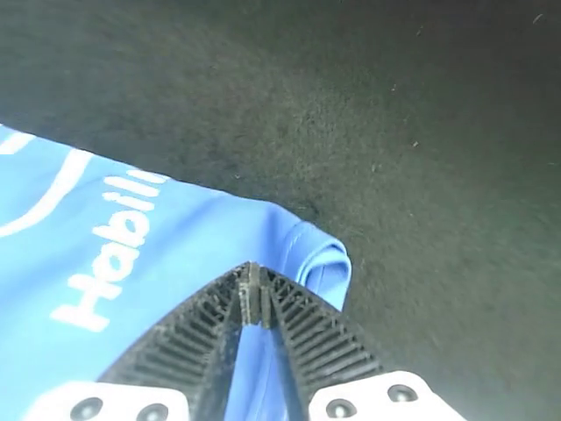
25 cm: is pixel (518, 233) farther than that from the camera? Yes or no?
=> No
Distance of pixel (413, 24) from camera < 30 cm? Yes or no?
=> Yes
Quick one: depth of pixel (396, 103) in centimetres?
=> 19.4 cm
Can you measure pixel (213, 176) to pixel (396, 103) in centimetres?
=> 9.5 cm
How far does pixel (540, 110) lie from the point of view of this shot in centimetres?
=> 19.4 cm
What's the z-distance of pixel (54, 106) from the camera in centimetres?
=> 19.4 cm
What is the distance between the camera and pixel (213, 176) in centimetres?
=> 19.1 cm
